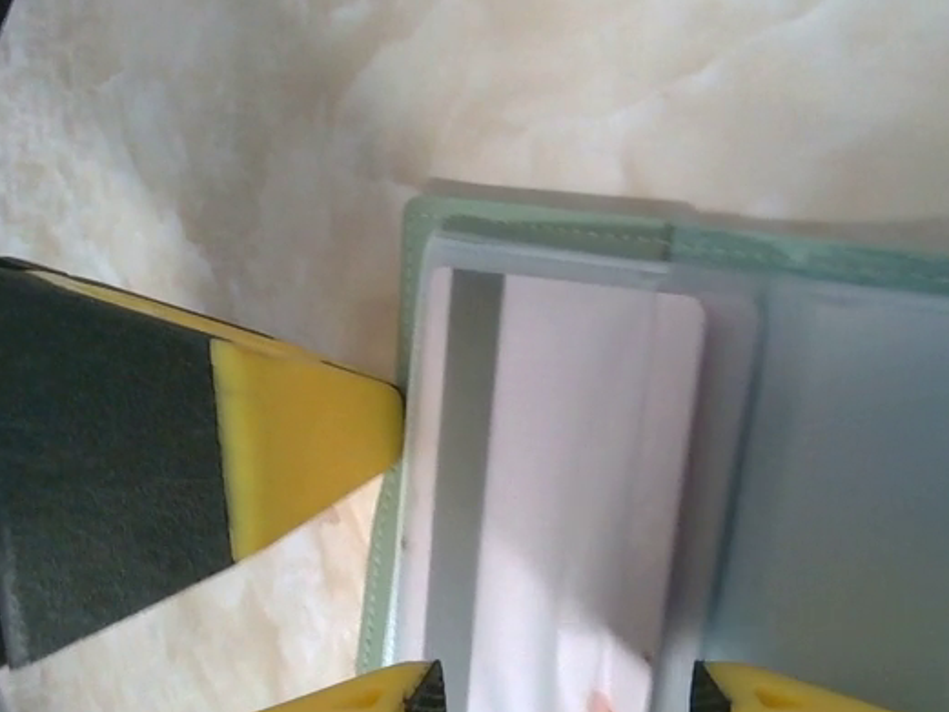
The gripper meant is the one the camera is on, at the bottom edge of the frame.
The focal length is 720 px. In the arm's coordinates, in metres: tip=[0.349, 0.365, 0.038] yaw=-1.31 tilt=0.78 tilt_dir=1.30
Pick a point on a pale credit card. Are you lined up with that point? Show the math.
Pale credit card: at (576, 510)
Where the gripper would land if lowered vertically: (645, 655)
Error right in the image ~ -0.012 m
Error up in the image ~ 0.021 m
Image right, in the arm's axes = (cos(yaw), sin(yaw)) = (cos(-1.31), sin(-1.31)) = (0.258, -0.966)
Image up, in the arm's axes = (-sin(yaw), cos(yaw)) = (0.966, 0.258)
Move = error right * image right + error up * image up = -0.012 * (0.258, -0.966) + 0.021 * (0.966, 0.258) = (0.017, 0.017) m
New position = tip + move = (0.349, 0.365) + (0.017, 0.017) = (0.366, 0.382) m
Distance to move = sqrt(0.017**2 + 0.017**2) = 0.024 m
Lined up (within 0.02 m)? 0.024 >= 0.02, so no
